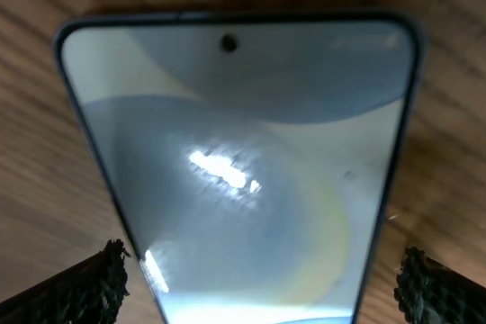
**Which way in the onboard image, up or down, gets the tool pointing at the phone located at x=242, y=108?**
Up.

